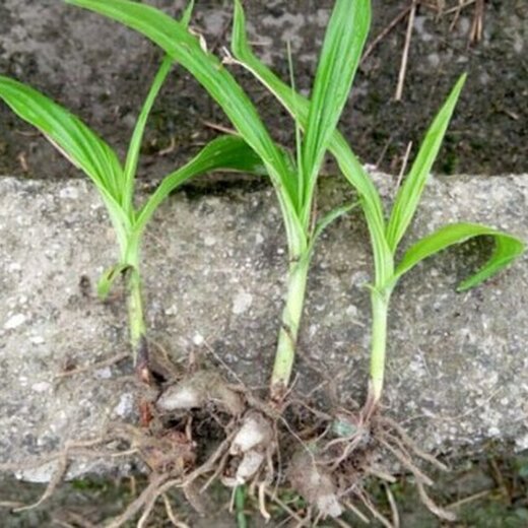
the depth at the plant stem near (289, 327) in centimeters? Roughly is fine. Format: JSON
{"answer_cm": 58}
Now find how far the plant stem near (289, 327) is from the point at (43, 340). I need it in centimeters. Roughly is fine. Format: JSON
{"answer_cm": 10}
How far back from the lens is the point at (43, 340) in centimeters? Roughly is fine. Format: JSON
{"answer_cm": 60}
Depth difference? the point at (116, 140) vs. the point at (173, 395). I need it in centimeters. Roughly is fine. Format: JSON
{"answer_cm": 9}
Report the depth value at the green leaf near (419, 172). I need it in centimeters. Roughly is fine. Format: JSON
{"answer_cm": 57}
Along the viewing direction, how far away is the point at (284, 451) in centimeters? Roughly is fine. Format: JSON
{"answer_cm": 58}
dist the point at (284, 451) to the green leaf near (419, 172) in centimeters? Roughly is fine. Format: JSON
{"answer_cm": 12}
